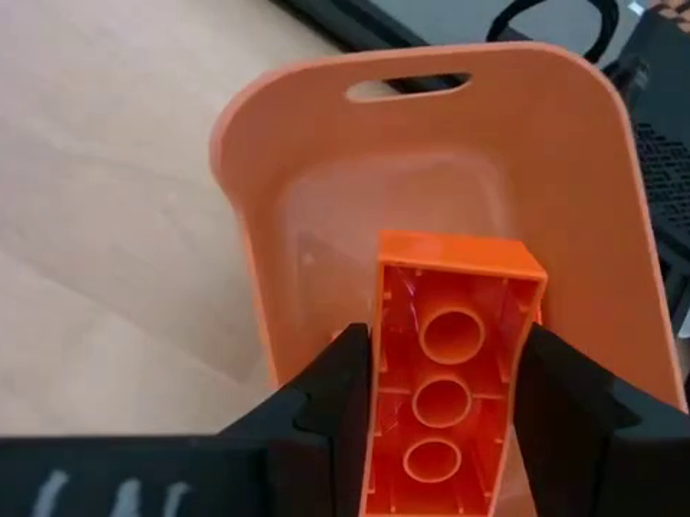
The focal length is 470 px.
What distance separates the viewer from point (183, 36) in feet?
0.690

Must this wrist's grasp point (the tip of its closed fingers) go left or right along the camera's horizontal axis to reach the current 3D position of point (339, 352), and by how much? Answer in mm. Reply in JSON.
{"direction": "left", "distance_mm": 21}

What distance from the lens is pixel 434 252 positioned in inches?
3.47

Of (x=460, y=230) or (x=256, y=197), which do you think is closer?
(x=256, y=197)

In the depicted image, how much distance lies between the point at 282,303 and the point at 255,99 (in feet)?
0.309

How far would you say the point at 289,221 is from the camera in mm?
210

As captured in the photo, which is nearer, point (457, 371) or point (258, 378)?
point (457, 371)

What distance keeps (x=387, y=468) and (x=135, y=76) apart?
0.191m

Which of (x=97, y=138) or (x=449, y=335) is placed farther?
(x=97, y=138)

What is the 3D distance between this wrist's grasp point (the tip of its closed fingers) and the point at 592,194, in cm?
10.3

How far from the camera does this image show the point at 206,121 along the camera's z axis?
0.689ft

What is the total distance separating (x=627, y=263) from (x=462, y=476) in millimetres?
107

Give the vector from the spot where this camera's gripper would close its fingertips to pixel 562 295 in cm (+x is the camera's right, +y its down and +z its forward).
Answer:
(7.5, -0.4, 8.7)

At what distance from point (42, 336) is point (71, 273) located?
1.09 inches

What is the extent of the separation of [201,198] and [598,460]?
18.5 centimetres

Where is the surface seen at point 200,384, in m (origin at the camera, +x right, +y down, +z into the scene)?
(-0.062, 0.054, 0.205)

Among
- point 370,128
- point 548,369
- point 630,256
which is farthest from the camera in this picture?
point 370,128

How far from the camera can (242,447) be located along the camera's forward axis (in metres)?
0.037

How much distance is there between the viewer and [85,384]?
7.84 inches

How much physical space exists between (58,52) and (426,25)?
0.522ft

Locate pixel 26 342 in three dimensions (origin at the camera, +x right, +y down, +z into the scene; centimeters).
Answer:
(-12.8, 3.4, 19.7)

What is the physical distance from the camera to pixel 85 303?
201 millimetres

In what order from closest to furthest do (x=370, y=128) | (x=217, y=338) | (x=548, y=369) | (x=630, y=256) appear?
1. (x=548, y=369)
2. (x=630, y=256)
3. (x=370, y=128)
4. (x=217, y=338)

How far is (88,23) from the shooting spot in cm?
20.5

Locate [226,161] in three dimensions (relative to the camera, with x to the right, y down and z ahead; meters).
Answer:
(-0.034, -0.028, 0.139)

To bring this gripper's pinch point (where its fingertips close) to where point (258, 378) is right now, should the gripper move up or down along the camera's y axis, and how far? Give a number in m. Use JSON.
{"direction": "down", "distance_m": 0.033}

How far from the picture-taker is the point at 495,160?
0.210 metres
